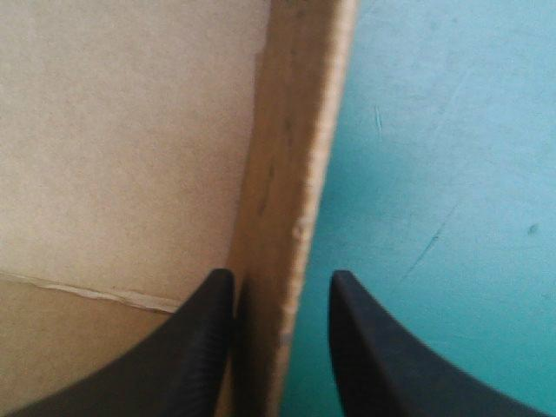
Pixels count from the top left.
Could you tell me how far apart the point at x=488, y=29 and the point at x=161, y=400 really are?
approx. 15.8 centimeters
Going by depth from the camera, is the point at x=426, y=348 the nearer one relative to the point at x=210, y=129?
yes
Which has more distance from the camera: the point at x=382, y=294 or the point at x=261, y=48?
the point at x=382, y=294
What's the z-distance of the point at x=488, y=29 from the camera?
approx. 15.5 centimeters
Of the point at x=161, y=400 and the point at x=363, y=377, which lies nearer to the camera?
the point at x=161, y=400
